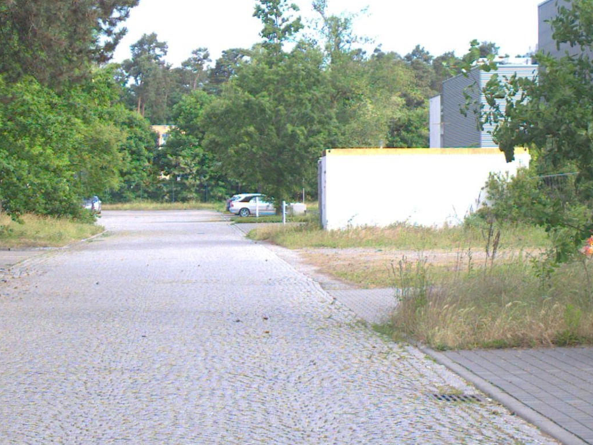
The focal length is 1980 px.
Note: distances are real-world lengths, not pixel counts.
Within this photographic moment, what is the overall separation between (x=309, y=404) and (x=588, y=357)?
5.34 m

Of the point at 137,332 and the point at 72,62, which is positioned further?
the point at 72,62

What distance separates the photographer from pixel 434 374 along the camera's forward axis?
59.4 feet

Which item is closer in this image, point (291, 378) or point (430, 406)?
point (430, 406)

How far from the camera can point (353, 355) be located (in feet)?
65.0

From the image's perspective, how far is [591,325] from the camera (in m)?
20.4

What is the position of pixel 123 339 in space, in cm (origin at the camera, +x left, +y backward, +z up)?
(188, -2136, -126)

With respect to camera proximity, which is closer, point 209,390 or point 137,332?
point 209,390

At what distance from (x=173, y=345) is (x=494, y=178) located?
39722 millimetres

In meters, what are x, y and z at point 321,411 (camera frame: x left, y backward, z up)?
(-0.18, -14.52, -1.38)

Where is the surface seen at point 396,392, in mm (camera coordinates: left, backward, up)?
(-824, -16418, -1401)

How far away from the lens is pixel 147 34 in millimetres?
39077

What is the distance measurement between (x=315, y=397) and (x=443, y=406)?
108 cm

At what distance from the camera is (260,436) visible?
1283 cm

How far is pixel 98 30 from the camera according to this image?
1493 inches

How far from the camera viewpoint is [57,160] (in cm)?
6243

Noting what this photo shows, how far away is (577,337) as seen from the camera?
67.2ft

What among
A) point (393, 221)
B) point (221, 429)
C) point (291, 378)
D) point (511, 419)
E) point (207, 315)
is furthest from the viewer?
point (393, 221)

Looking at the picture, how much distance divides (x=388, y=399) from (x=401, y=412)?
0.97m

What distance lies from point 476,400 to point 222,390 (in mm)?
2098

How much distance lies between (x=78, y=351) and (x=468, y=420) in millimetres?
6677

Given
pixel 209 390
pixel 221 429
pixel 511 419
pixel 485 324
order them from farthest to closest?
pixel 485 324, pixel 209 390, pixel 511 419, pixel 221 429

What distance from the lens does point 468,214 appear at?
59396 mm
